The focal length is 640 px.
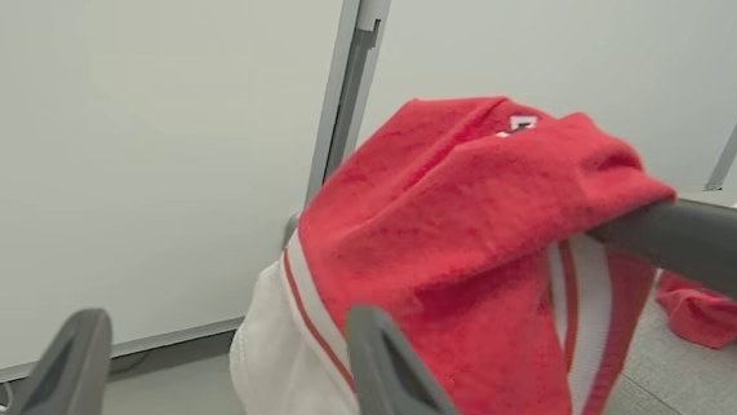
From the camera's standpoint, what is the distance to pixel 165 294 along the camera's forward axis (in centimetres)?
79.8

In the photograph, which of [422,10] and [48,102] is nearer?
[48,102]

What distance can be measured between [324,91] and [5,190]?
0.412m

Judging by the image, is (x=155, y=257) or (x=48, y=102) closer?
(x=48, y=102)

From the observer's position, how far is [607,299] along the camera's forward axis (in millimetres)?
198

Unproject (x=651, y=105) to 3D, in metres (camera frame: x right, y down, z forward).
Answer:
(0.517, -0.185, 1.311)

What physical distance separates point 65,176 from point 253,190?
252mm

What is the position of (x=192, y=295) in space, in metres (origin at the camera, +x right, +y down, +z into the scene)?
(-0.237, 0.118, 0.828)

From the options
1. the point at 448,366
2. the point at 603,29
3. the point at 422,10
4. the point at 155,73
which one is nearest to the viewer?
the point at 448,366

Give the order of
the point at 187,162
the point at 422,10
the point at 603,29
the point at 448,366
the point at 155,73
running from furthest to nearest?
the point at 603,29, the point at 422,10, the point at 187,162, the point at 155,73, the point at 448,366

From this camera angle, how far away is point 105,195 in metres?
0.687

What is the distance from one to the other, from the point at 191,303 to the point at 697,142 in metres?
1.157

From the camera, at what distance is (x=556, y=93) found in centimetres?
112.8

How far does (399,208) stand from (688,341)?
1.326 ft

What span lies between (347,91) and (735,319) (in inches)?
20.81

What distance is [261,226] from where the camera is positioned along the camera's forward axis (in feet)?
2.828

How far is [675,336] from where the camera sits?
513 mm

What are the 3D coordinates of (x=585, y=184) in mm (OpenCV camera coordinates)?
(55, -5, 178)

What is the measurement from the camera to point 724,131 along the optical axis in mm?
1528

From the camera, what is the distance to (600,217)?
179mm

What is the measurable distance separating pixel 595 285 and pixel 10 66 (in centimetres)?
57.9

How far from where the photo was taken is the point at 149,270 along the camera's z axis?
767mm

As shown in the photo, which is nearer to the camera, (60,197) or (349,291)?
(349,291)
